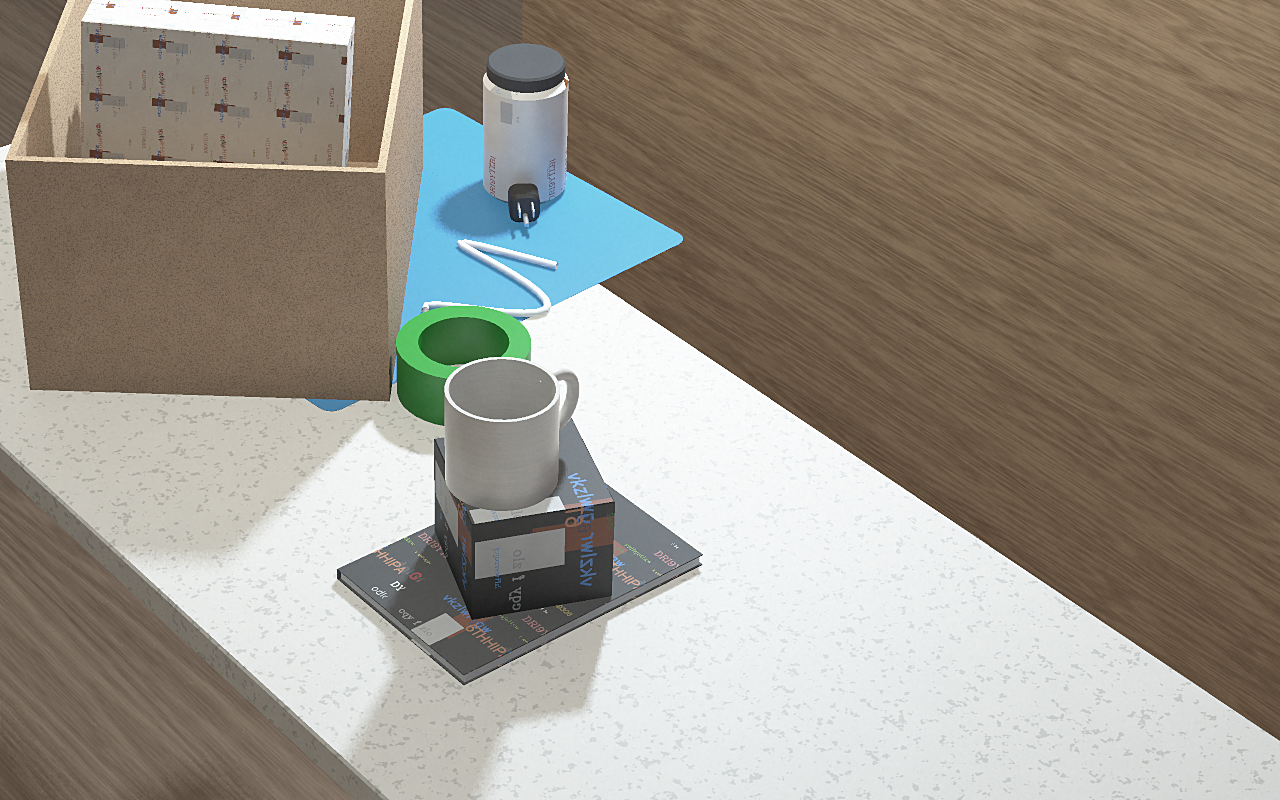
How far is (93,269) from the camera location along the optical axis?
2.262 meters

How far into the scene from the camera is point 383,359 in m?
2.309

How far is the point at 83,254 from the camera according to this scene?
2.254 meters

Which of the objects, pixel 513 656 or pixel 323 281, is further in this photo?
pixel 323 281

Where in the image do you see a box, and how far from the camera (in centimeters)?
(215, 84), 229.2 centimeters

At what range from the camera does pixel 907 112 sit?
2.616m

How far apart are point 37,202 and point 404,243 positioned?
351 mm

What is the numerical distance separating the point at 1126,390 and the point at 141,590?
3.005 feet

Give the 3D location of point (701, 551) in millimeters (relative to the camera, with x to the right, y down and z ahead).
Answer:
(48, 118, 2180)

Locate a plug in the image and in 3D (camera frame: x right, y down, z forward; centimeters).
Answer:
(524, 203), at (-10.6, -18.1, 256.5)

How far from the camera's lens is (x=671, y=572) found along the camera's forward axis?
214.6 centimetres

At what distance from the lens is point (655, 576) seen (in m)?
2.134

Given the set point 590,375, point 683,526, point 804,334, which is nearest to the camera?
point 683,526

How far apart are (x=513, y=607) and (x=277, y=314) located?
14.21 inches

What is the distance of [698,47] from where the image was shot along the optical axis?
282.8 cm

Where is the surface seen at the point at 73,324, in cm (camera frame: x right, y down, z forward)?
(-46.5, -6.2, 229.2)

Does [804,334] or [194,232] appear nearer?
[194,232]

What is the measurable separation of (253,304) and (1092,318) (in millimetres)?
762

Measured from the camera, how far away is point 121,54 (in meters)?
2.280
